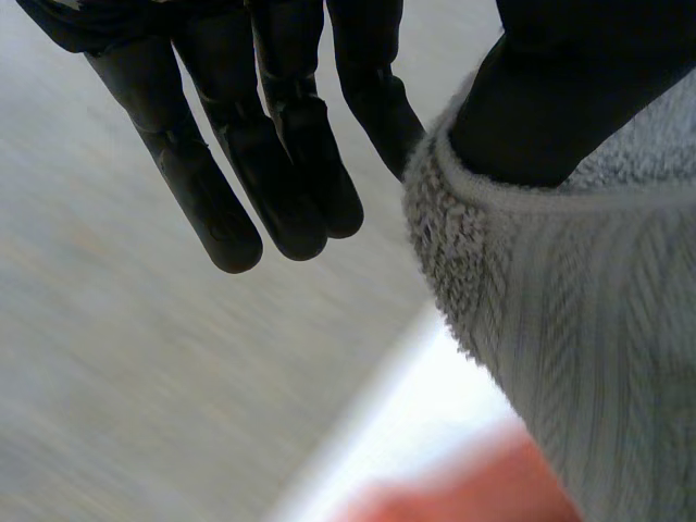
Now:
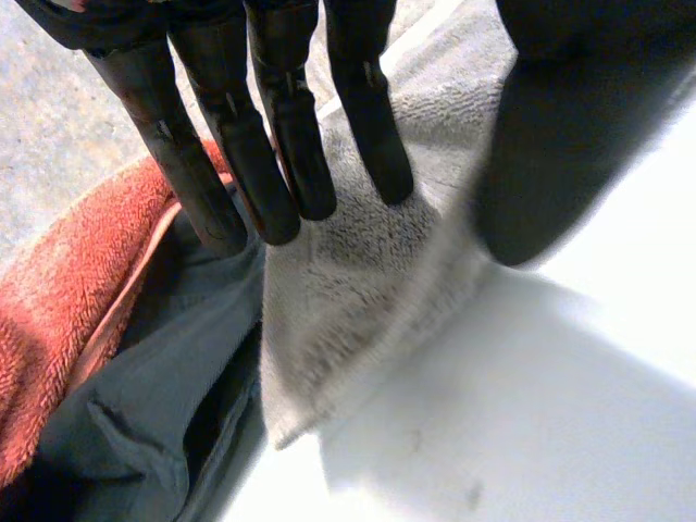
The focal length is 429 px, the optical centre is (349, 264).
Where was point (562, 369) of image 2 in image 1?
out of view
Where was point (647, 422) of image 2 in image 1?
out of view
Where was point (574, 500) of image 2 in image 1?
out of view
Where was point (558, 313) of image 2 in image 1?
out of view
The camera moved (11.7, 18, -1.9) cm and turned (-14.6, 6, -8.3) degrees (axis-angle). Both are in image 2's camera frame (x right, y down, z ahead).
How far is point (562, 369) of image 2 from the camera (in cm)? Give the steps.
Same point in image 1: out of view, so can't triangulate
Estimated depth: about 13.7 cm
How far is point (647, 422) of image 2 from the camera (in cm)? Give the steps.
Same point in image 1: out of view, so can't triangulate
Estimated depth: about 11.9 cm
